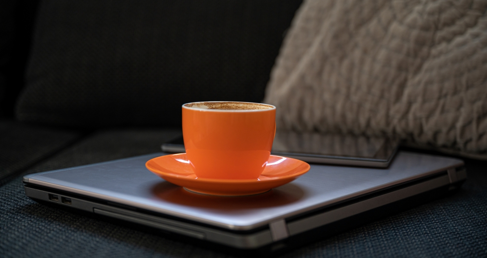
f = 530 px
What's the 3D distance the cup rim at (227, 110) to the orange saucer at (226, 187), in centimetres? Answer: about 7.2 centimetres
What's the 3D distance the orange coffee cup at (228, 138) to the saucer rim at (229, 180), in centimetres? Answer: about 4.6 centimetres
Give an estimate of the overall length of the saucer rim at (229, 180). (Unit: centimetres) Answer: about 14.2 centimetres
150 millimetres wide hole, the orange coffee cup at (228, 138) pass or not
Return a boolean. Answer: true
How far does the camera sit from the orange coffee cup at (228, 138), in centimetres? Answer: about 48.4 centimetres
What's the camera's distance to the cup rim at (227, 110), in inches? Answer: about 18.8 inches
